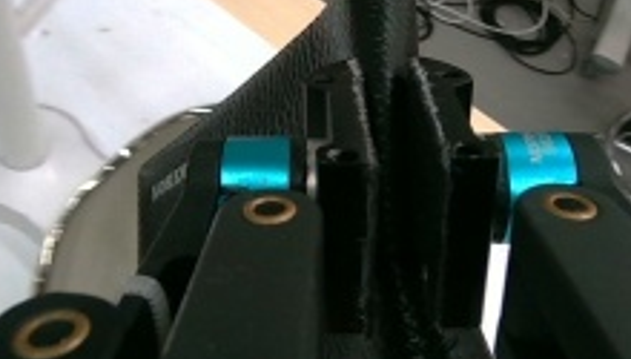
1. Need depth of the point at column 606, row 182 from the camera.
approximately 0.084 meters
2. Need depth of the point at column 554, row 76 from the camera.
approximately 1.365 meters
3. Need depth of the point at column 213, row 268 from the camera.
approximately 0.067 meters
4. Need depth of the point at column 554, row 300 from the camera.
approximately 0.066 meters
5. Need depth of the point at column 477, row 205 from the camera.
approximately 0.088 meters
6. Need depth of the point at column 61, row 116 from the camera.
approximately 0.296 meters
